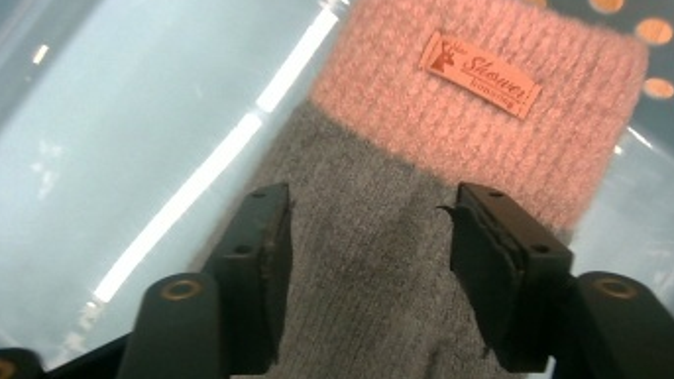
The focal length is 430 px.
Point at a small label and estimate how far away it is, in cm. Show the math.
Location: (454, 59)
Edge pixels: (426, 45), (533, 100)
Span in pixels = sqrt((533 - 426)^2 + (100 - 45)^2) = 120 px
Actual span ≈ 4.0 cm
Distance from the camera = focal length * actual span / span in pixels = 430 * 4.0 / 120 = 14.3 cm
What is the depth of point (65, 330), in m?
0.144
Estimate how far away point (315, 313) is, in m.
0.142
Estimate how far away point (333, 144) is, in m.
0.144
